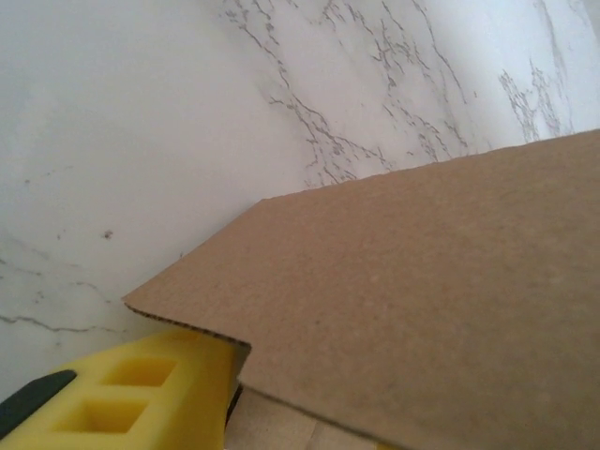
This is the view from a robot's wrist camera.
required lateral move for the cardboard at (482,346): right
